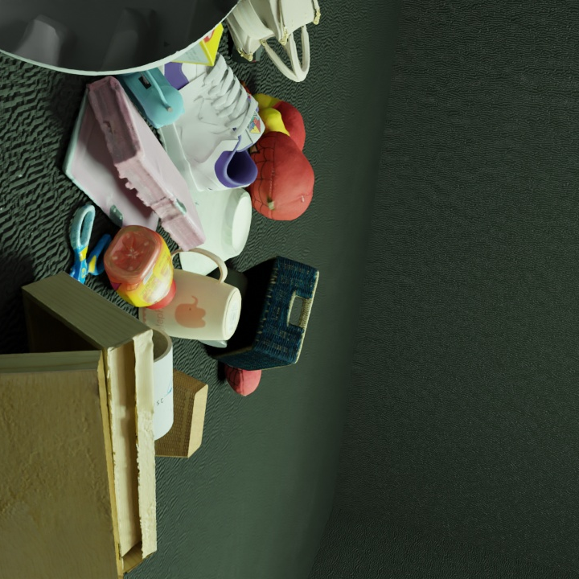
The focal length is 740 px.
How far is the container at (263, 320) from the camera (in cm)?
110.3
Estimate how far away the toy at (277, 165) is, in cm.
107.0
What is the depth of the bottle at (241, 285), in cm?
107.0
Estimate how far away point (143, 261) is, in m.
0.755
